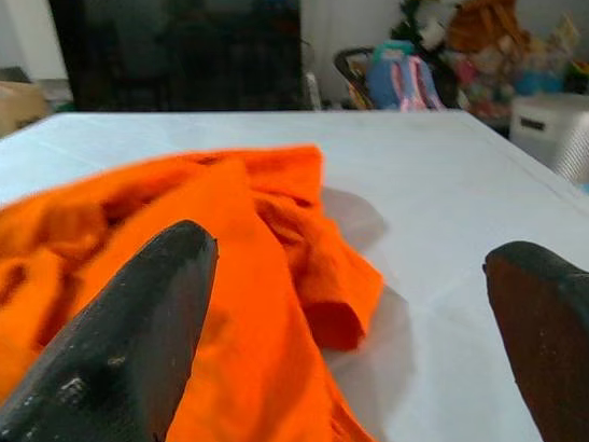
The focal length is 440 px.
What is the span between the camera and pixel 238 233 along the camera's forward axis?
0.21 metres

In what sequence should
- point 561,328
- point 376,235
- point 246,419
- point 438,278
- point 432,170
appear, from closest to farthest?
point 561,328, point 246,419, point 438,278, point 376,235, point 432,170

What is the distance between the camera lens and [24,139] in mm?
725

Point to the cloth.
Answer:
(239, 288)

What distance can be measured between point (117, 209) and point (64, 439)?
207 mm

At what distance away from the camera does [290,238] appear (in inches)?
10.31

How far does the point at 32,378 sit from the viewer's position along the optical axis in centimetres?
5.8

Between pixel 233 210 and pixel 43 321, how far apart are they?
94 mm

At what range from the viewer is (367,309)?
24.0 cm

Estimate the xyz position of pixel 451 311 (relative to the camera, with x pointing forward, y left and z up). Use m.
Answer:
(0.273, -0.100, -0.057)

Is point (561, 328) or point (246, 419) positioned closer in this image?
point (561, 328)

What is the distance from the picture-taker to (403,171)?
1.670ft

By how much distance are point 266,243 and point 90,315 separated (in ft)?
0.48

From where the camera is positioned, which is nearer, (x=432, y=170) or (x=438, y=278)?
(x=438, y=278)

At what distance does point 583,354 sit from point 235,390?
0.13m

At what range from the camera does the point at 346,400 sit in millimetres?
214

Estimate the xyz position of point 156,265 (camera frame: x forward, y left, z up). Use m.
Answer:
(0.078, 0.024, -0.008)

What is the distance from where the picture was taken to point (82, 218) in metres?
0.24
